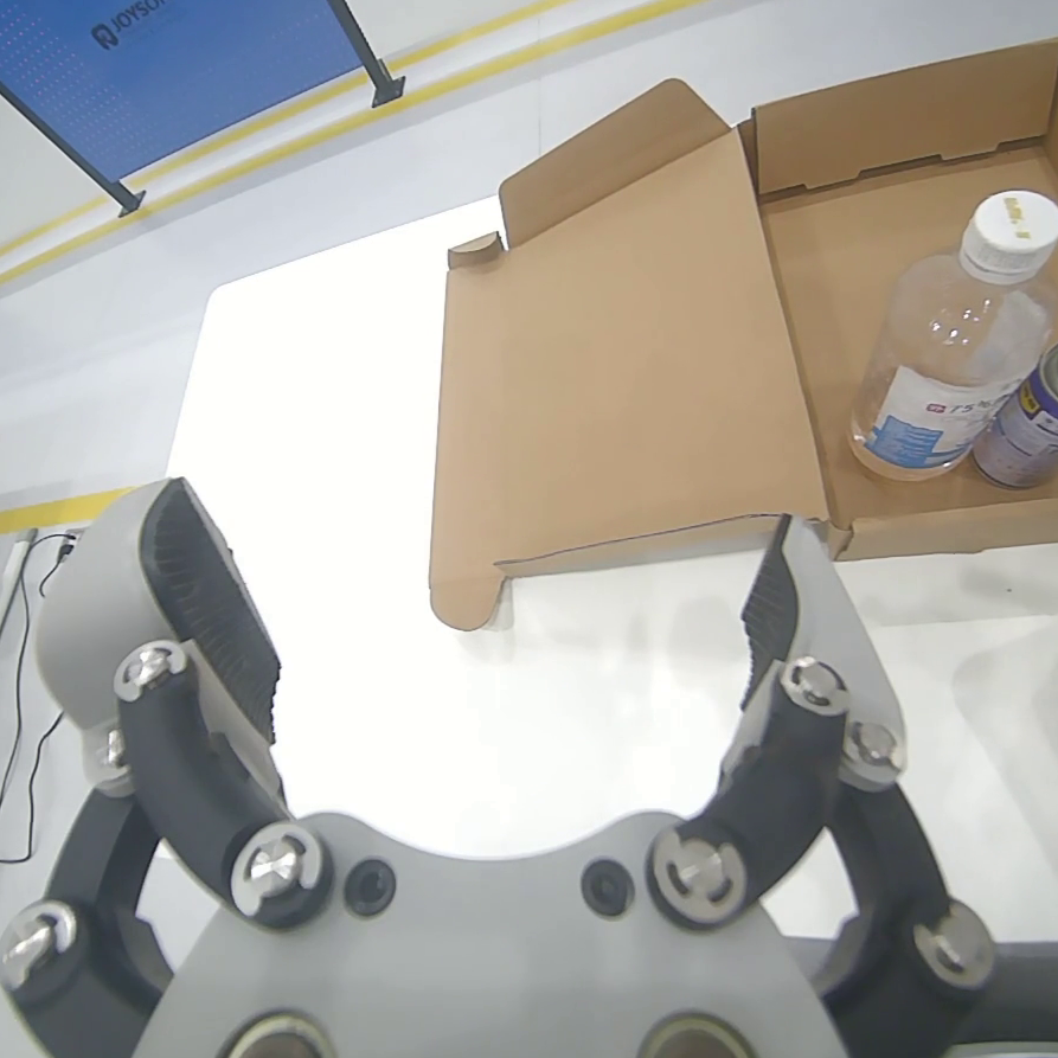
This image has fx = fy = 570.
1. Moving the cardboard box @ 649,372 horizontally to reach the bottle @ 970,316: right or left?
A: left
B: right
B
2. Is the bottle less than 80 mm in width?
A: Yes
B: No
A
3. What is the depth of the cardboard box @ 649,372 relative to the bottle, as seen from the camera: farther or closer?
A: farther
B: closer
A
